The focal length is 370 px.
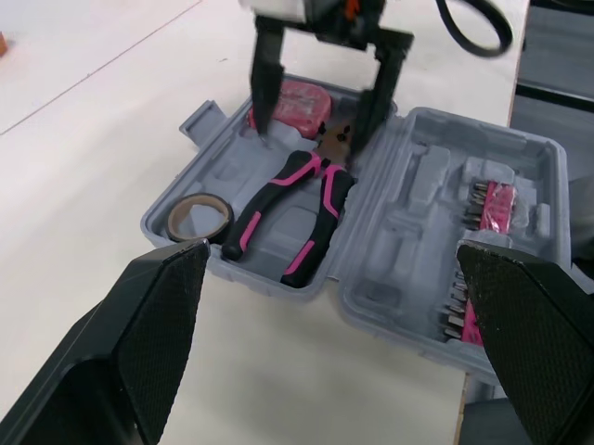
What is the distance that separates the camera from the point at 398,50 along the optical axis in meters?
0.21

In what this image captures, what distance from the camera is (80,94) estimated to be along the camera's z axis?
0.35 metres

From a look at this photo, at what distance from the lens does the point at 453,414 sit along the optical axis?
17.8 centimetres

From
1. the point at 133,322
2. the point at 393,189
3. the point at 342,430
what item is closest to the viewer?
the point at 133,322

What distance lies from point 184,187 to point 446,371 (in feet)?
0.65

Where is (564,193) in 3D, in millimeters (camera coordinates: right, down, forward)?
(185, -20, 251)

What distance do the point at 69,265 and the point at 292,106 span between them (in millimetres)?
201

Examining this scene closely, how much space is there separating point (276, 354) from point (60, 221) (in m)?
0.18

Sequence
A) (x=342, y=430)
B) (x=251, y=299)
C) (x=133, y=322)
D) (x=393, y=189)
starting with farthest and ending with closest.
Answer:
(x=393, y=189) > (x=251, y=299) > (x=342, y=430) > (x=133, y=322)

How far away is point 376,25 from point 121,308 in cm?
20.5

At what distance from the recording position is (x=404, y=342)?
186 mm

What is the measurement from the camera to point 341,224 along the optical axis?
23.5 centimetres

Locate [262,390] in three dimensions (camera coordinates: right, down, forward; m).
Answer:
(-0.019, 0.085, 0.183)

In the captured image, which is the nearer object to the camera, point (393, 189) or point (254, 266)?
point (254, 266)

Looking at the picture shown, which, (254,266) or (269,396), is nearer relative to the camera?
(269,396)

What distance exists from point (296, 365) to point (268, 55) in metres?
0.20

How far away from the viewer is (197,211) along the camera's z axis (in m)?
0.24

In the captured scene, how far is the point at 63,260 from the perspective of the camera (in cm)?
22.8

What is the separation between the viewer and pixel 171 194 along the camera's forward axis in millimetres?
245

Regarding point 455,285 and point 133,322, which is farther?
point 455,285

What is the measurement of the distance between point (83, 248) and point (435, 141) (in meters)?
0.27

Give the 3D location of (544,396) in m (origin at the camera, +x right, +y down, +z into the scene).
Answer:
(0.045, 0.032, 0.067)

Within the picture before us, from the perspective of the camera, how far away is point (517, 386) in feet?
0.24
